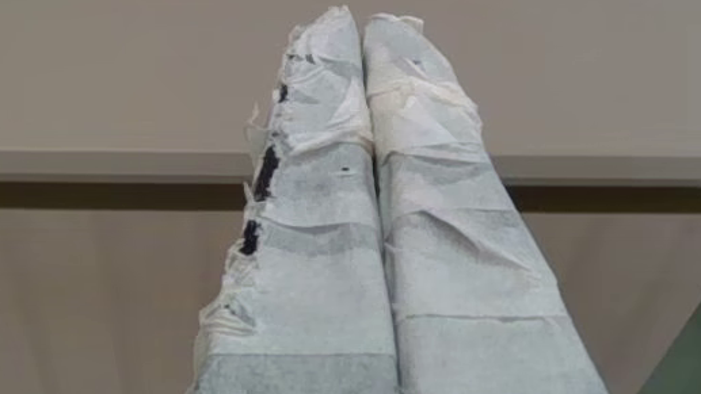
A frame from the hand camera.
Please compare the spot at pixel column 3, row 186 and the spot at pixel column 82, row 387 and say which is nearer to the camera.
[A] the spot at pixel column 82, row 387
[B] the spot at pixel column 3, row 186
B
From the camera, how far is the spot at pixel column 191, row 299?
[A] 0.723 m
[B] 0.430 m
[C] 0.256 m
B
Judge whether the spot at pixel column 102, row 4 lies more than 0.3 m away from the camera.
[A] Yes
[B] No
A
